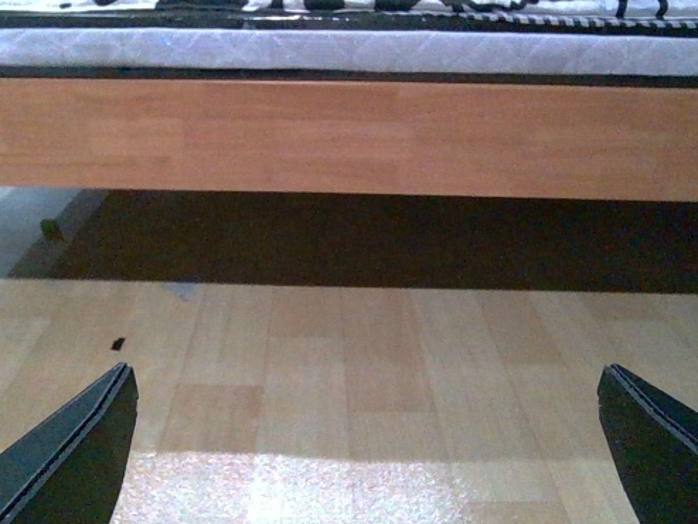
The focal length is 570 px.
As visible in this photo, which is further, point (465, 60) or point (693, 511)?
point (465, 60)

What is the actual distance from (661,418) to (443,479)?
69.9 centimetres

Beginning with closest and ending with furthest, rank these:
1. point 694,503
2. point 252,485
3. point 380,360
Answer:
point 694,503
point 252,485
point 380,360

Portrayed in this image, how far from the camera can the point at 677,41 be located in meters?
0.812

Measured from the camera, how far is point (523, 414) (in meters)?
0.844

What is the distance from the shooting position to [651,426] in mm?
89

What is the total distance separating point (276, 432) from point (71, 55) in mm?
614

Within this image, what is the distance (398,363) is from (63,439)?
0.873 m

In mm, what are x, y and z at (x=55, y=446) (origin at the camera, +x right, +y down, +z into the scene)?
(-41, 26, 75)

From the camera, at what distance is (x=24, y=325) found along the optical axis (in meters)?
0.959

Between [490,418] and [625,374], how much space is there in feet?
2.565

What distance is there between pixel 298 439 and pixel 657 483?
737mm

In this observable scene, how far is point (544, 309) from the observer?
106.9 centimetres

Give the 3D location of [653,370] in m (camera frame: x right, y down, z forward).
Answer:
(0.494, 0.176, 0.941)

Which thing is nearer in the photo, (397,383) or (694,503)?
(694,503)

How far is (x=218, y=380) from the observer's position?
2.868ft

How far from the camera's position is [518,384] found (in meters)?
0.898

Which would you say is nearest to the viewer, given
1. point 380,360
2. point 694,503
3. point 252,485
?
point 694,503

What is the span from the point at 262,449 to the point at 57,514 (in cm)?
72.9

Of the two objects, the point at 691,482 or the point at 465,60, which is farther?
the point at 465,60

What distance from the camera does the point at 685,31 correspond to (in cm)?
82.9

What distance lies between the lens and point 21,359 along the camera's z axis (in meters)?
0.890

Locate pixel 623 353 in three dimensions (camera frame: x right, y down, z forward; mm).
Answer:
(461, 154, 971)
